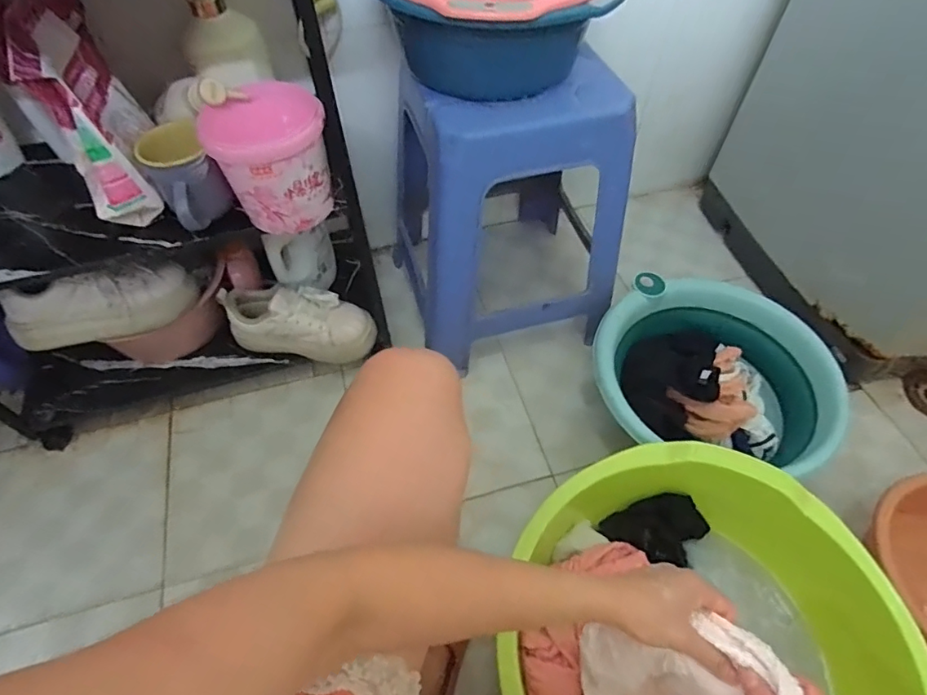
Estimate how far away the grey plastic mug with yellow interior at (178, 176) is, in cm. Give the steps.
Opposite edges: (155, 127), (210, 225)
True size across the line of sight ≈ 13.6 cm
Apparent size = √((210 - 155)² + (225 - 127)²) = 112 px
Focal length ≈ 520 px
Distance = focal length · true size / apparent size = 520 · 13.6 / 112 = 63.1 cm
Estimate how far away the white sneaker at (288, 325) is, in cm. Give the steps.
Opposite edges: (222, 305), (377, 330)
True size across the line of sight ≈ 26.2 cm
Apparent size = √((377 - 222)² + (330 - 305)²) = 157 px
Distance = focal length · true size / apparent size = 520 · 26.2 / 157 = 86.8 cm
